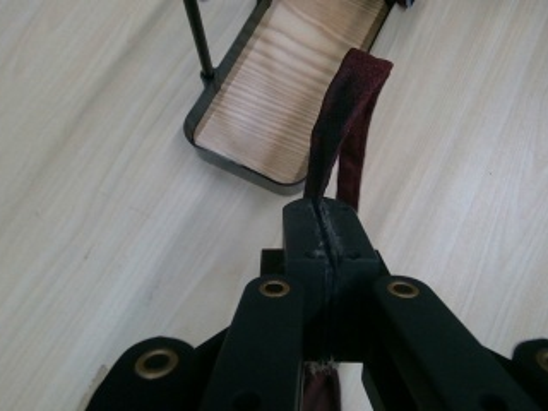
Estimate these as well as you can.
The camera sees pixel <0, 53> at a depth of 32 cm.
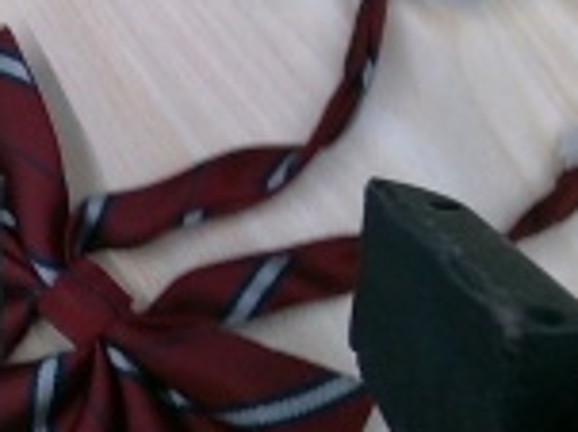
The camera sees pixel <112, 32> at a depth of 20 cm.
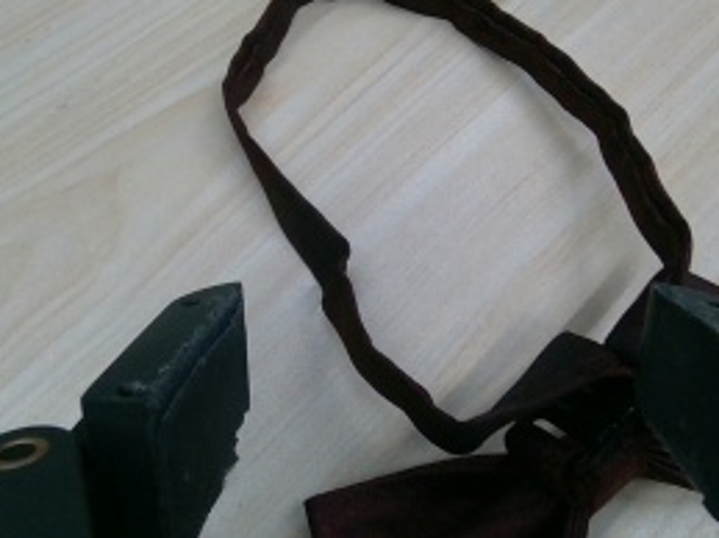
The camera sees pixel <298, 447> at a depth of 14 cm.
